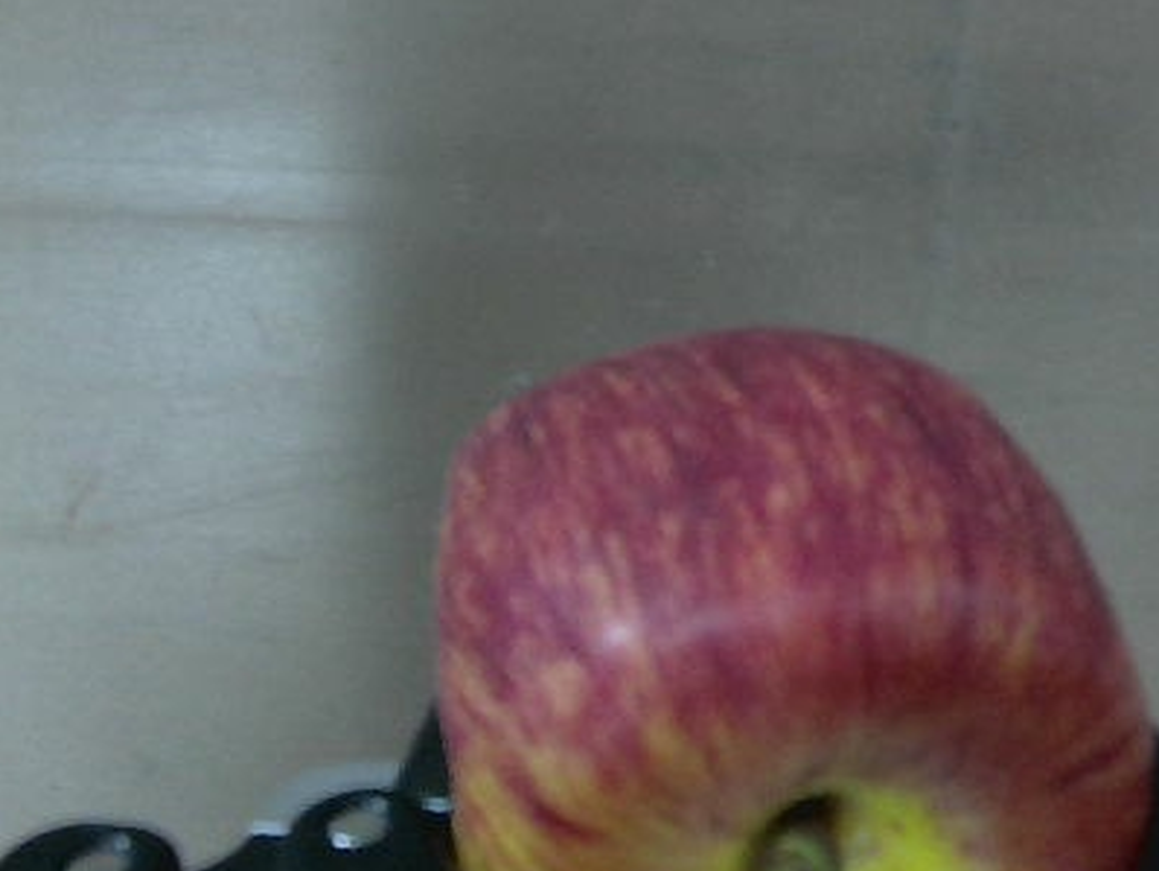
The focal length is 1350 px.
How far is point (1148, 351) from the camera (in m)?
0.232
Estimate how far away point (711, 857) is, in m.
0.106
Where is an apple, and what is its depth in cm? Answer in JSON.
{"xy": [790, 680], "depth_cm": 10.3}
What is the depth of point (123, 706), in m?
0.250
